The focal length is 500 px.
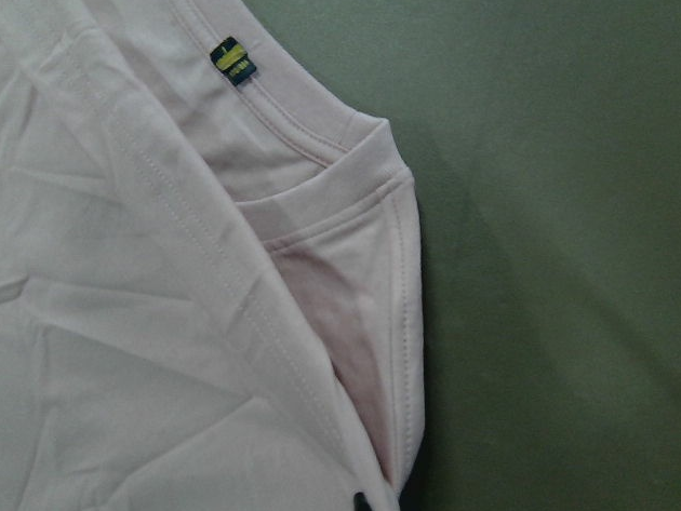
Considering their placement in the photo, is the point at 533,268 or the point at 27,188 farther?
the point at 27,188

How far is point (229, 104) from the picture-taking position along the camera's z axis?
19.3cm

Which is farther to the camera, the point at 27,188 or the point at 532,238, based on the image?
the point at 27,188

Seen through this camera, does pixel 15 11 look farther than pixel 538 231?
Yes

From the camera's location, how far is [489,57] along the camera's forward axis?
0.585ft

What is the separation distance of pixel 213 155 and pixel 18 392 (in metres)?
0.125

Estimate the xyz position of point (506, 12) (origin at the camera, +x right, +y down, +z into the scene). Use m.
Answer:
(0.059, -0.087, 0.178)

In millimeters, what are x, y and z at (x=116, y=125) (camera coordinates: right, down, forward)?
(-88, -51, 197)

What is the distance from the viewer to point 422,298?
0.182 m

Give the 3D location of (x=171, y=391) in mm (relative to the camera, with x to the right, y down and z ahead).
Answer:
(-65, 53, 194)

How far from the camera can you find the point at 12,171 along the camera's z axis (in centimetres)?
20.4

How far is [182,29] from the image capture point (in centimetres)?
19.5

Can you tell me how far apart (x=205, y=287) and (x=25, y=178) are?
0.293 feet

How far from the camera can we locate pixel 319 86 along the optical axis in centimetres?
18.8

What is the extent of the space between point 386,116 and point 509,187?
5.1 centimetres

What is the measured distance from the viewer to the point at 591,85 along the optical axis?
17.3cm

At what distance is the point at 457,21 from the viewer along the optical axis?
18.0 cm

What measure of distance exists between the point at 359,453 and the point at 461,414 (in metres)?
0.039

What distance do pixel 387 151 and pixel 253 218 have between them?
0.184ft

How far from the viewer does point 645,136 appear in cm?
17.1

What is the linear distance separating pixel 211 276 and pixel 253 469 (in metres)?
0.075
